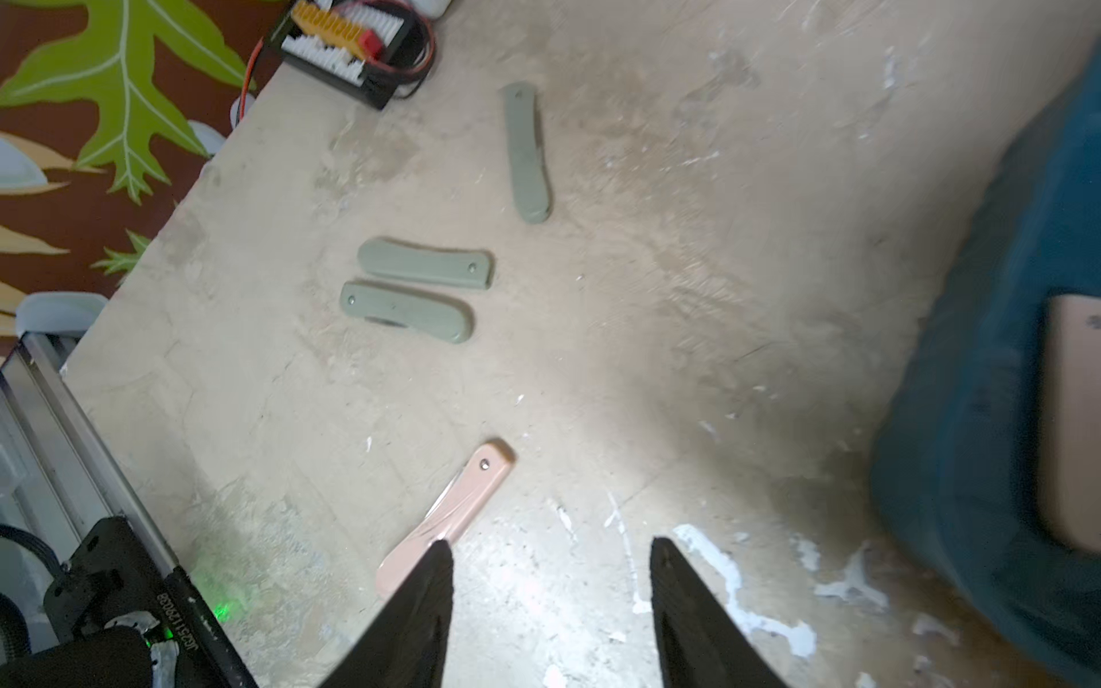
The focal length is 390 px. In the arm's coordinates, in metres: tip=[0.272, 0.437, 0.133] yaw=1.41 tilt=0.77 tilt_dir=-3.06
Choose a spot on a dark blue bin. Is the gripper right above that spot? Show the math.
Dark blue bin: pixel (988, 328)
Spot straight below the gripper: (599, 508)
Gap right in the picture ~ 0.141 m
Gap up in the picture ~ 0.064 m
Picture right, in the arm's axes = (cos(yaw), sin(yaw)) = (cos(1.41), sin(1.41)) = (0.160, 0.987)
Picture up, in the arm's axes = (-sin(yaw), cos(yaw)) = (-0.987, 0.160)
Move = gap right * picture right + gap up * picture up = 0.141 * (0.160, 0.987) + 0.064 * (-0.987, 0.160) = (-0.041, 0.149) m
Goal = tip + move = (0.272, 0.437) + (-0.041, 0.149) = (0.231, 0.586) m
Length of the move = sqrt((-0.041)**2 + 0.149**2) = 0.155 m
Lined up (within 0.02 m)? 0.155 >= 0.02, so no
